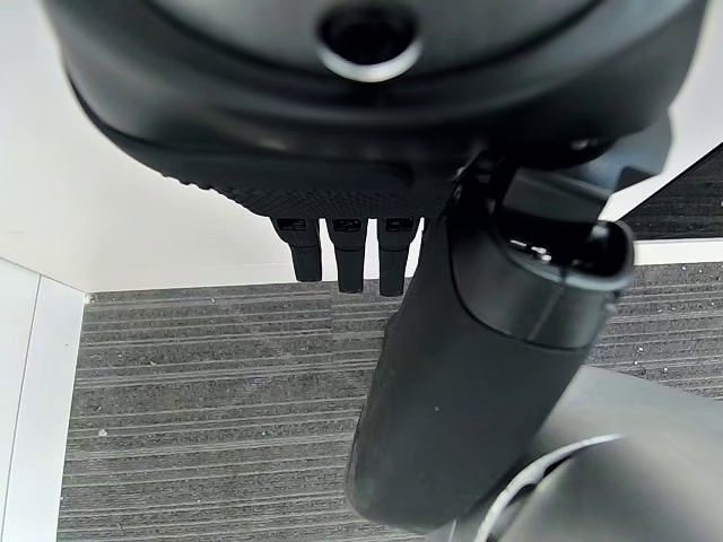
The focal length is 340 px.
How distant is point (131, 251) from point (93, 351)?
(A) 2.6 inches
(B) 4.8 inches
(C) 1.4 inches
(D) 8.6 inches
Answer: (D)
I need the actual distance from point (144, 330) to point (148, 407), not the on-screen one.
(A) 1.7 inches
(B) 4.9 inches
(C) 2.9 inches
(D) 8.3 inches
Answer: (B)
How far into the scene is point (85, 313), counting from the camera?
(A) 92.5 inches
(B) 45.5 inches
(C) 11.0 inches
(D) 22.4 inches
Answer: (D)
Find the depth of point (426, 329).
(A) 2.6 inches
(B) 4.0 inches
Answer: (A)
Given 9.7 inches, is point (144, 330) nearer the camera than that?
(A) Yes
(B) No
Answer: (B)
